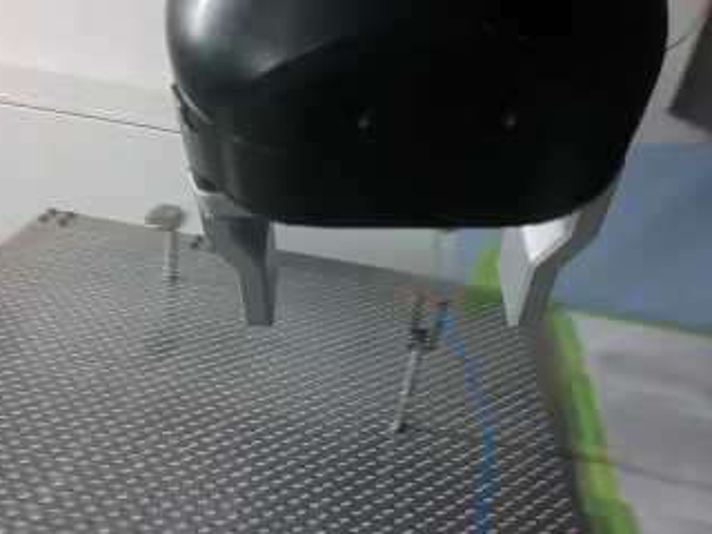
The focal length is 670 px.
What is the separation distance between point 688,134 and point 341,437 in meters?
1.26

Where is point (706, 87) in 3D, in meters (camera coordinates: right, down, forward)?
(0.746, -0.381, 1.478)

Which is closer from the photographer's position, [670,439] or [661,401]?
[670,439]

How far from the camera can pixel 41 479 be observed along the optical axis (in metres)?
0.60

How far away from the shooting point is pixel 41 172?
5.107 feet

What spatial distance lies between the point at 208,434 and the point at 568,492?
375mm

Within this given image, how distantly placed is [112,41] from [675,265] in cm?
138.2

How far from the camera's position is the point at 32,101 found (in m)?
1.50

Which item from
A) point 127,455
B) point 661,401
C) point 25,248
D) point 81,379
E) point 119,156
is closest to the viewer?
point 127,455

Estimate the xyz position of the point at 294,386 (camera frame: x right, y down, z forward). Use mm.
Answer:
(-71, 139, 781)

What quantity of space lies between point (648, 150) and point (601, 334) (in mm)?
593

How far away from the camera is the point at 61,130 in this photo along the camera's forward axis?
4.950 feet

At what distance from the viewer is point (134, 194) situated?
156.1 centimetres

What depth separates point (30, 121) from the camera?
150.6 cm

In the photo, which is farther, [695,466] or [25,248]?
[25,248]

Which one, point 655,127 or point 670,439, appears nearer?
point 670,439

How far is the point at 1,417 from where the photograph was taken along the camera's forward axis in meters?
0.66

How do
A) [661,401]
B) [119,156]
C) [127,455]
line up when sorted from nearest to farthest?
[127,455] < [661,401] < [119,156]

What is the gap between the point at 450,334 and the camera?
94.6cm

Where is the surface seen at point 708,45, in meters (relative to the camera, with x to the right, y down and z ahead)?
(0.742, -0.466, 1.463)

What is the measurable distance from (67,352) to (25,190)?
965 mm

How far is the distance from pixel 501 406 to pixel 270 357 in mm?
287

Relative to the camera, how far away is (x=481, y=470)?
70.6 centimetres
